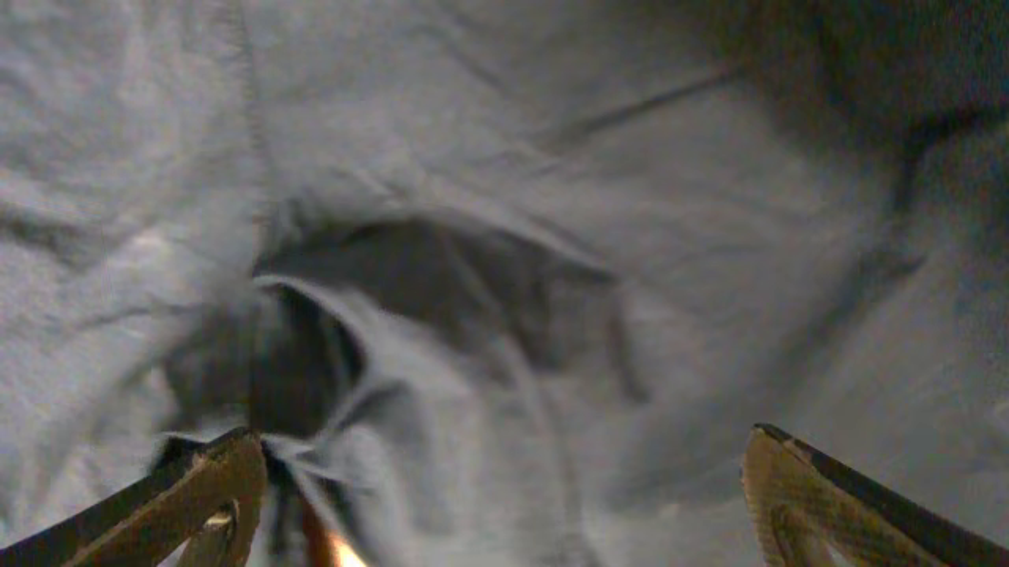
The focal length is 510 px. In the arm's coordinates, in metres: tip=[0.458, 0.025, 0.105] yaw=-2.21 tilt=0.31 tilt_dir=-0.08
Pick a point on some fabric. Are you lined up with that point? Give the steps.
Fabric: pixel (502, 243)
Where the gripper would land: (549, 322)
Error right in the picture ~ -0.020 m
Error up in the picture ~ 0.031 m
Picture right, in the arm's axes = (cos(yaw), sin(yaw)) = (cos(-2.21), sin(-2.21)) = (-0.597, -0.803)
Picture up, in the arm's axes = (-sin(yaw), cos(yaw)) = (0.803, -0.597)
Move = error right * picture right + error up * picture up = -0.020 * (-0.597, -0.803) + 0.031 * (0.803, -0.597) = (0.037, -0.002) m
Target = tip + move = (0.458, 0.025) + (0.037, -0.002) = (0.495, 0.023) m
Length of the move = sqrt(0.037**2 + (-0.002)**2) = 0.037 m
Lined up (within 0.02 m)? 0.037 >= 0.02, so no
